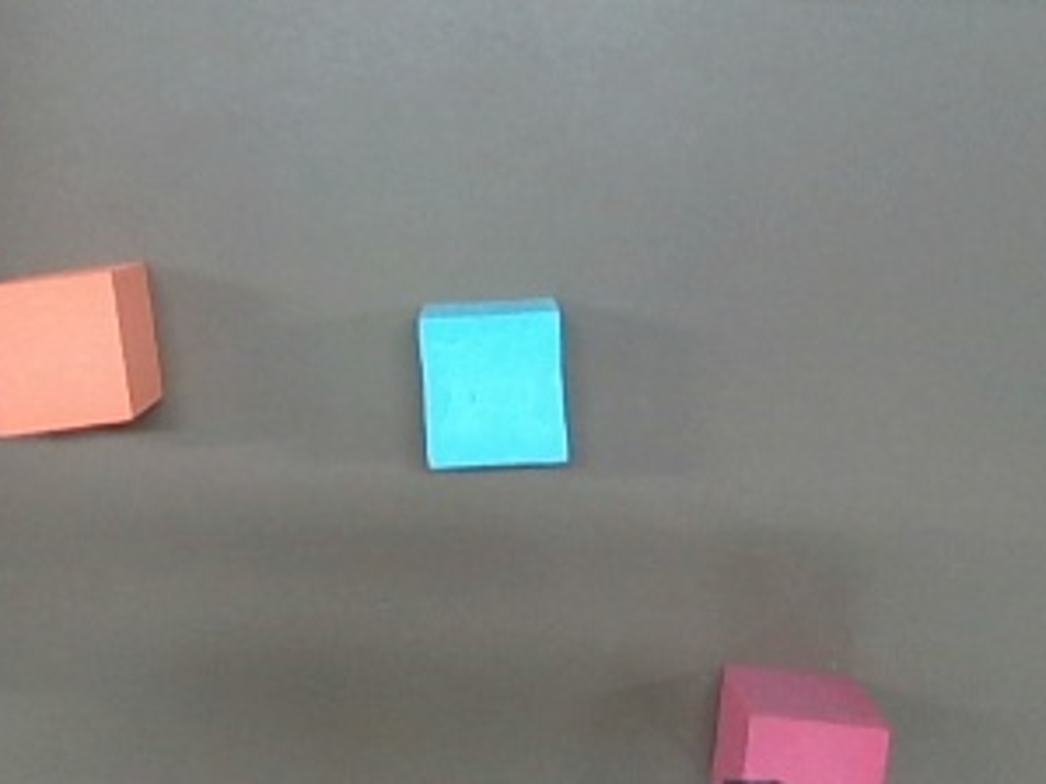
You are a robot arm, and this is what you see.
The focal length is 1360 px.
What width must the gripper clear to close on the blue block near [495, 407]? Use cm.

5.6

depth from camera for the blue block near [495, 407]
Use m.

0.549

